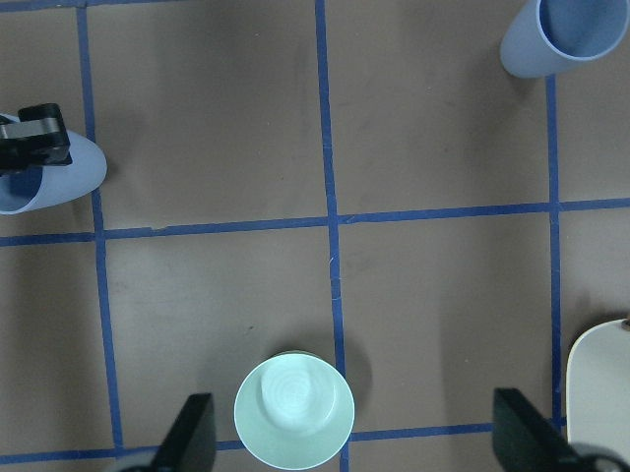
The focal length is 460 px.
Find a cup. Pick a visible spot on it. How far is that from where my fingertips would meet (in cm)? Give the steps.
Where the fingertips would meet: at (351, 401), depth ≈ 16.0 cm
Cup: at (293, 405), depth ≈ 49.7 cm
Ahead = object depth - fingertip depth = 49.7 - 16.0 = 33.7 cm
Right of the fingertips ≈ -3.7 cm
Down from the fingertips ≈ 12.5 cm
Straight-line distance = √(ahead² + right² + down²) = √(33.7² + (-3.7)² + 12.5²) = 36.1 cm
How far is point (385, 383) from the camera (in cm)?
50.1
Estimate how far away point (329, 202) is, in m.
0.48
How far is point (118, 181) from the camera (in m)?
0.48
